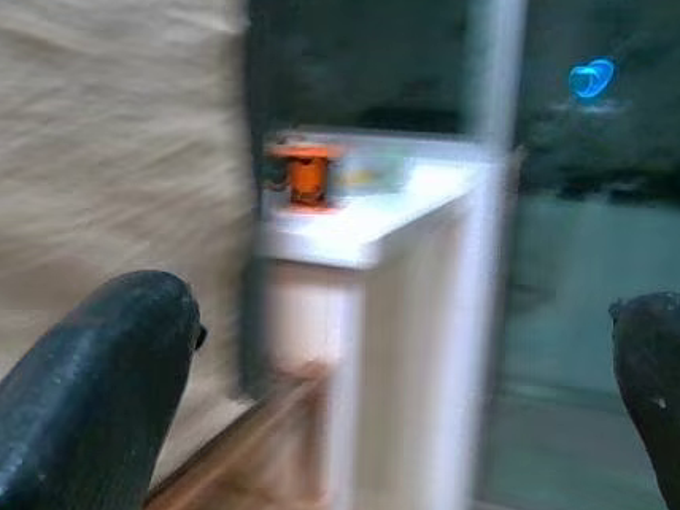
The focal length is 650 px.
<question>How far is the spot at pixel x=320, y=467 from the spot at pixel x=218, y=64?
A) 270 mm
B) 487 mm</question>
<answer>B)</answer>
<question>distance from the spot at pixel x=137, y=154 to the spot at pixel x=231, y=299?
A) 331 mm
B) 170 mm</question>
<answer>B)</answer>
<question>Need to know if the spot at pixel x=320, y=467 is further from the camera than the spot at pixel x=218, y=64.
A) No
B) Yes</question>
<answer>B)</answer>
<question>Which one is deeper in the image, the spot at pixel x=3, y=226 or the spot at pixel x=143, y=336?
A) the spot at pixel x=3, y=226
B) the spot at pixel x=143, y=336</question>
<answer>A)</answer>
